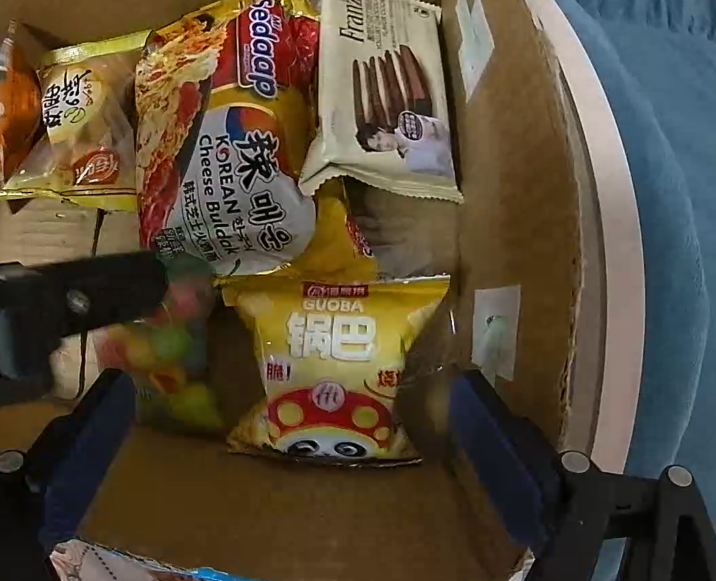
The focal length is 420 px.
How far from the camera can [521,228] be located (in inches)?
4.66

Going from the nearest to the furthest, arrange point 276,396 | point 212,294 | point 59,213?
1. point 276,396
2. point 212,294
3. point 59,213

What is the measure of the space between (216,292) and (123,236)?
73mm

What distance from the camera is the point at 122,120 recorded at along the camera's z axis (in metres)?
0.171

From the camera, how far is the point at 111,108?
0.167 metres

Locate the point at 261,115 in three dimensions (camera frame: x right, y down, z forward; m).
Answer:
(-0.037, -0.069, 0.154)

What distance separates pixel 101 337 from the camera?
0.168m

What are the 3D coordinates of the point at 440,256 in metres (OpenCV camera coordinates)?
(0.037, -0.015, 0.186)

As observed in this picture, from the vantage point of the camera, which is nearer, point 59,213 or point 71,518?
point 71,518

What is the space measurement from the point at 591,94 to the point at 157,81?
0.228 m

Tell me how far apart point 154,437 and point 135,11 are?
8.75 inches

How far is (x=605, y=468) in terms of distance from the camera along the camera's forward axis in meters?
0.178

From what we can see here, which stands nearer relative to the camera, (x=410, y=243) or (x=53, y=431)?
(x=53, y=431)

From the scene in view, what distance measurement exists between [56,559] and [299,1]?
412 mm

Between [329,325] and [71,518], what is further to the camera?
[329,325]

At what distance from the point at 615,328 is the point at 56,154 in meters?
0.287

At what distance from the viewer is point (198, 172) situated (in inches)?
6.26

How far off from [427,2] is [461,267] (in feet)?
0.453

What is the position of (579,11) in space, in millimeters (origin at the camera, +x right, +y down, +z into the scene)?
(174, -195, 227)

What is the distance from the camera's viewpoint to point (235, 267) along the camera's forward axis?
0.170m

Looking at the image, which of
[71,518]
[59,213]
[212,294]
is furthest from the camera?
[59,213]

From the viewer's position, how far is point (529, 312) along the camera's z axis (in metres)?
0.112

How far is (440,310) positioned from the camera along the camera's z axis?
183 mm
